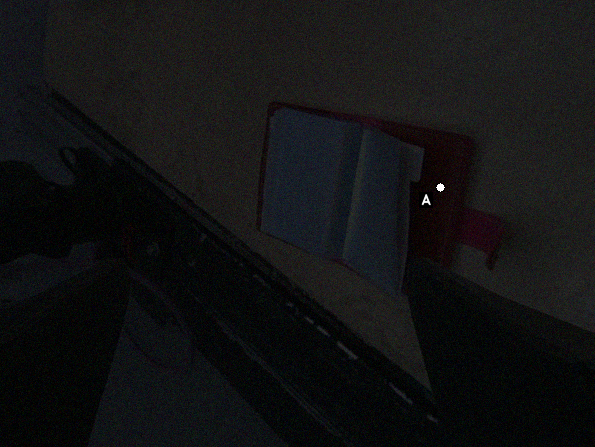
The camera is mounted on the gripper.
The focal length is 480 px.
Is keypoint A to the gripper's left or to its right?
right
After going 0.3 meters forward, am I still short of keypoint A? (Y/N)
N
